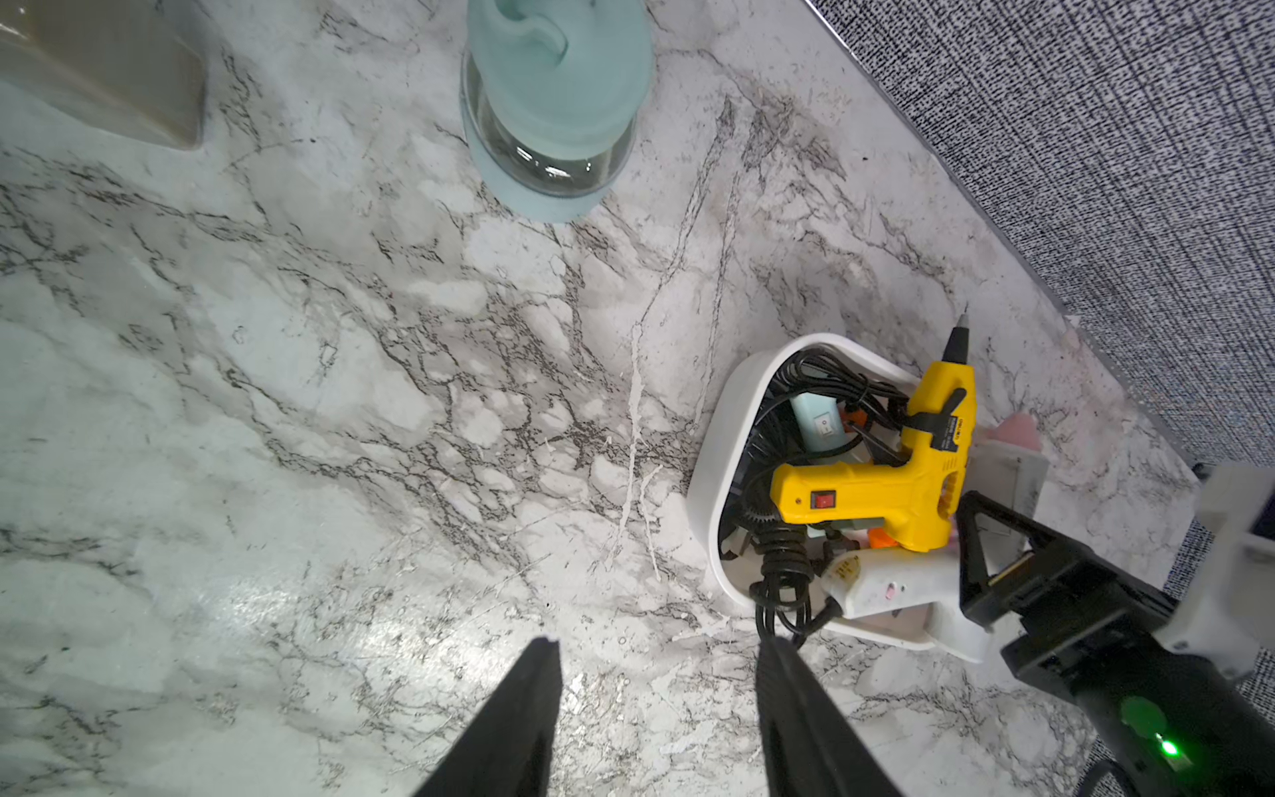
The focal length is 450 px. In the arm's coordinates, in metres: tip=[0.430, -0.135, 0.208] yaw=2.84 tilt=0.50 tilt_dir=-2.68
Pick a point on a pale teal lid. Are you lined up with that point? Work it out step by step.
Pale teal lid: at (564, 59)
Going straight down, the gripper lands at: (534, 452)
Error right in the picture: about 0.002 m
Error up in the picture: about 0.156 m
Picture right, in the arm's axes = (cos(yaw), sin(yaw)) = (cos(2.84), sin(2.84)) = (-0.955, 0.297)
Picture up, in the arm's axes = (-sin(yaw), cos(yaw)) = (-0.297, -0.955)
Move = error right * picture right + error up * picture up = 0.002 * (-0.955, 0.297) + 0.156 * (-0.297, -0.955) = (-0.048, -0.148) m
Goal = tip + move = (0.430, -0.135) + (-0.048, -0.148) = (0.382, -0.283) m
Distance to move = sqrt((-0.048)^2 + (-0.148)^2) = 0.156 m
Lined up (within 0.02 m)? 0.156 >= 0.02, so no
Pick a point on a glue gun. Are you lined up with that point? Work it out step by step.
Glue gun: at (910, 493)
Going straight down, the gripper lands at: (534, 452)
Error right in the picture: about 0.194 m
Error up in the picture: about -0.016 m
Picture right, in the arm's axes = (cos(yaw), sin(yaw)) = (cos(2.84), sin(2.84)) = (-0.955, 0.297)
Picture up, in the arm's axes = (-sin(yaw), cos(yaw)) = (-0.297, -0.955)
Move = error right * picture right + error up * picture up = 0.194 * (-0.955, 0.297) + (-0.016) * (-0.297, -0.955) = (-0.181, 0.073) m
Goal = tip + move = (0.430, -0.135) + (-0.181, 0.073) = (0.249, -0.062) m
Distance to move = sqrt((-0.181)^2 + 0.073^2) = 0.195 m
Lined up (within 0.02 m)? 0.195 >= 0.02, so no
